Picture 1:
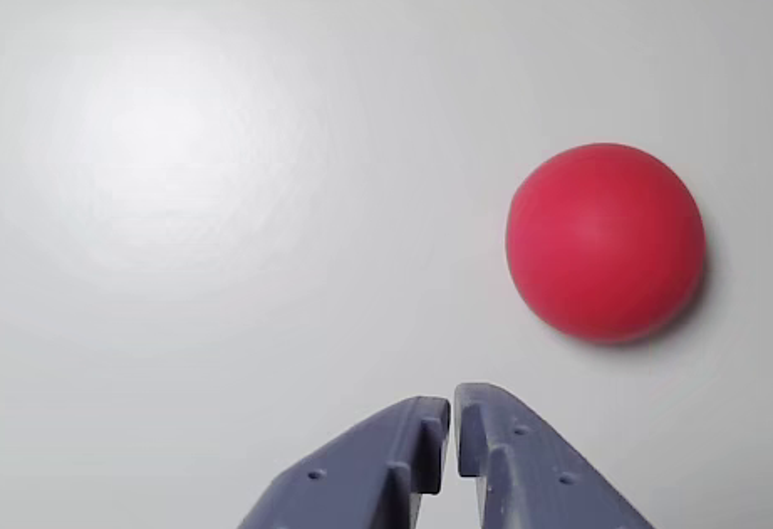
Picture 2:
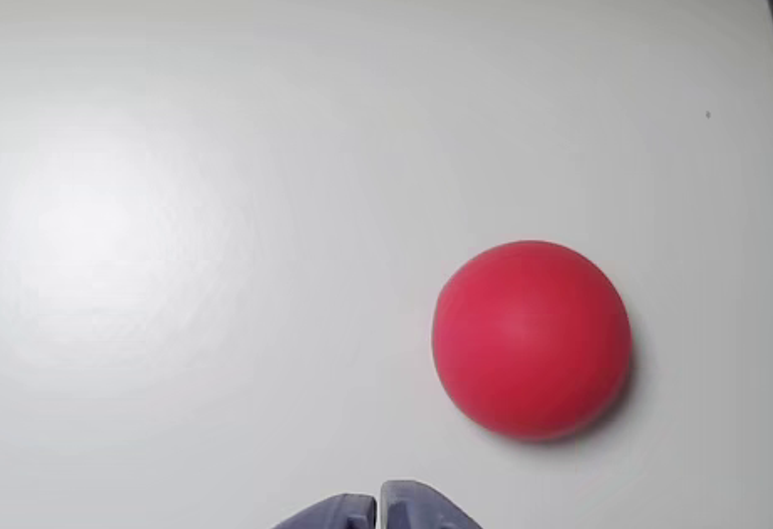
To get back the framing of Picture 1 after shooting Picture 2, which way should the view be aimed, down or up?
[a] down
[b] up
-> a
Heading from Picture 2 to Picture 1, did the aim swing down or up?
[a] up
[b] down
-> b
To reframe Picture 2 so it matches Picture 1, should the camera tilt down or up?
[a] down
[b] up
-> a
